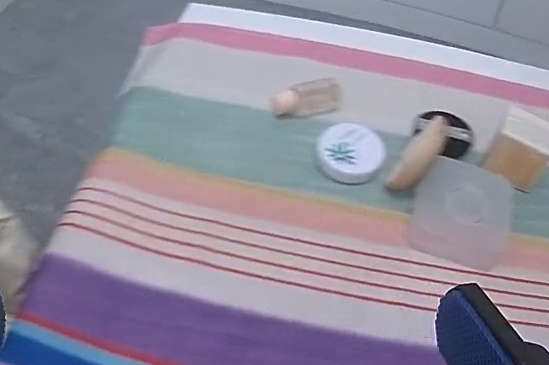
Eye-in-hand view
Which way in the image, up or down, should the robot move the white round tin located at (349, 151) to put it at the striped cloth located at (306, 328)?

Down.

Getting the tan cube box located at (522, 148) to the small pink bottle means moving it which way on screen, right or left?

Left.

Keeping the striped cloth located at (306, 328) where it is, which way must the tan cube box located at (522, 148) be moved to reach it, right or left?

Left.

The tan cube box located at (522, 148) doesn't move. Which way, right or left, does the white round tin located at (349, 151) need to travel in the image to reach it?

Right.

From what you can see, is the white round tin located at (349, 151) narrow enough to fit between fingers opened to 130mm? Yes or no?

Yes.

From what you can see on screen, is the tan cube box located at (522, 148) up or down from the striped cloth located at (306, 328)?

Up.

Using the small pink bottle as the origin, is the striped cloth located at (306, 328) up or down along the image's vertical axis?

Down.

